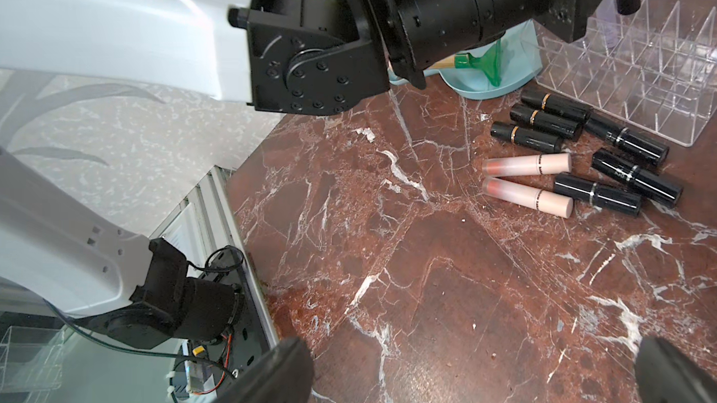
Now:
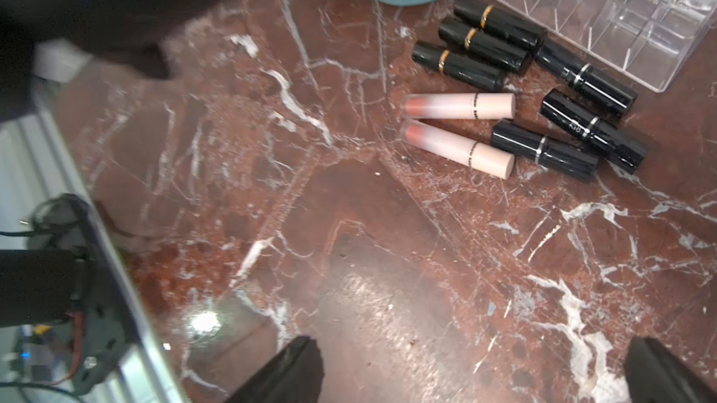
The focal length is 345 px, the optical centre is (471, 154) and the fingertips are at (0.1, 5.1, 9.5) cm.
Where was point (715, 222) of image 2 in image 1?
out of view
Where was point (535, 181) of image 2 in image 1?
[591, 220]
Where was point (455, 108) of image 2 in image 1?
[524, 167]
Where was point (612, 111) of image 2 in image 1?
[650, 162]
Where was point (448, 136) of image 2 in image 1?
[519, 187]
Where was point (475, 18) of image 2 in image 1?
[537, 103]
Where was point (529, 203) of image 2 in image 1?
[588, 237]
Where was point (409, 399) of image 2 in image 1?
out of view
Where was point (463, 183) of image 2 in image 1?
[532, 224]
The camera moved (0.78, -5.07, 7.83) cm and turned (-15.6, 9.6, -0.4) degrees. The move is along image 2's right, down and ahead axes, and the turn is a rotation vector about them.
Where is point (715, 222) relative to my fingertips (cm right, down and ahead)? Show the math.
In image 1: out of view, so can't triangulate
Estimated depth ≈ 21.5 cm
Right of the camera ≈ 15.3 cm
Down from the camera ≈ 4.0 cm
From the fingertips = (right, down, depth) − fingertips = (15.3, 4.0, 21.5) − (0.1, 5.1, 9.5) = (15.2, -1.1, 12.0) cm
Would closing now pinch that exact spot? no
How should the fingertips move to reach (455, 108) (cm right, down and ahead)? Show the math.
In image 1: (524, 167)
Lens distortion: small, but non-square pixels can throw off triangulation
Estimated depth ≈ 26.6 cm
Right of the camera ≈ -1.2 cm
Down from the camera ≈ -3.3 cm
From the fingertips = (right, down, depth) − fingertips = (-1.2, -3.3, 26.6) − (0.1, 5.1, 9.5) = (-1.3, -8.4, 17.1) cm
Would closing now pinch that exact spot? no
